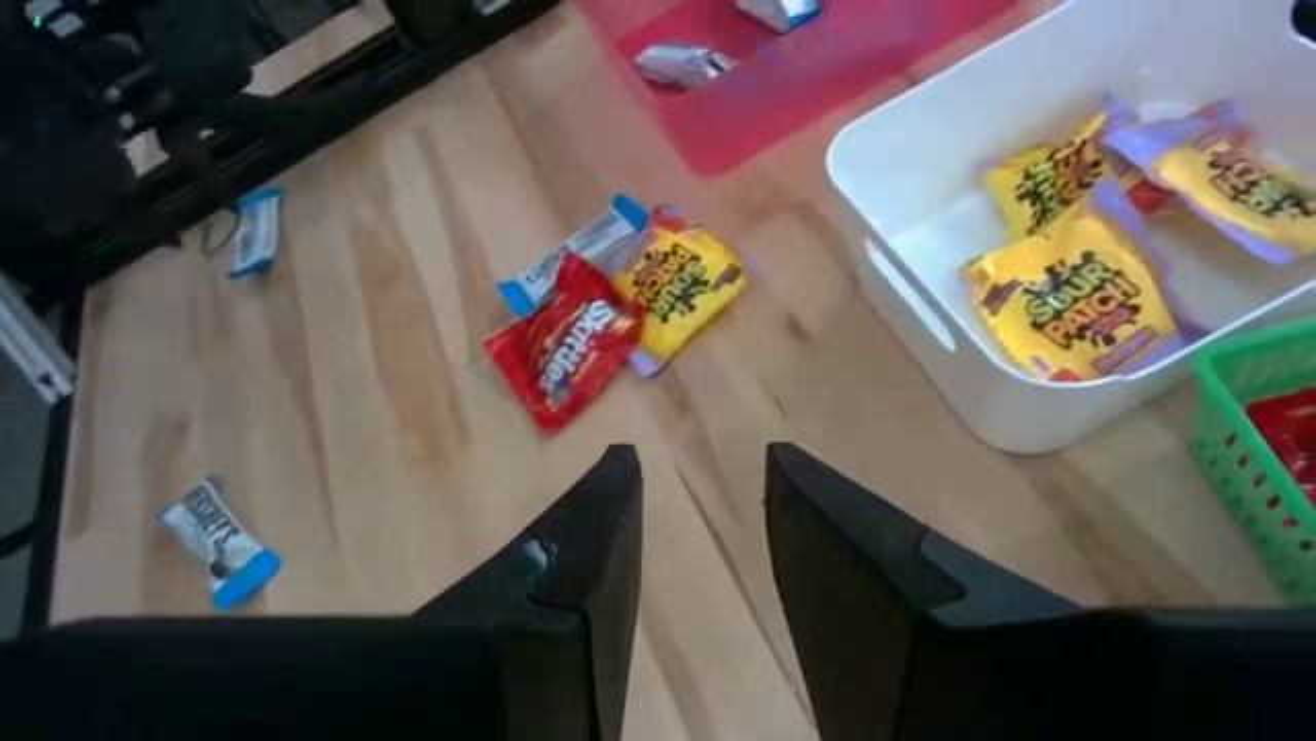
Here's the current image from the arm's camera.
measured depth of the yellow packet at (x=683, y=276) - 34cm
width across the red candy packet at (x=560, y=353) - 7cm
